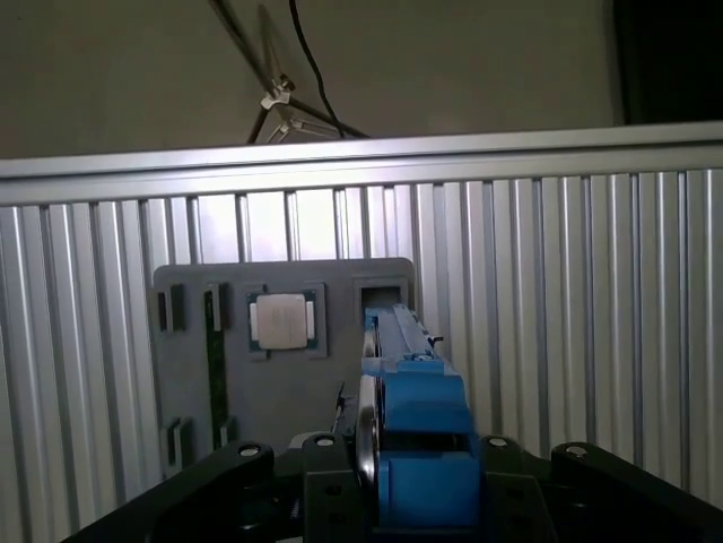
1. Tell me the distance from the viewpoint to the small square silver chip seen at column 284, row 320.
33.8 cm.
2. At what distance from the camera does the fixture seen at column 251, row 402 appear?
35.6 cm.
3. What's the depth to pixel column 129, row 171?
35.3 cm.
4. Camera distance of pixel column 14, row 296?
35.7 cm.
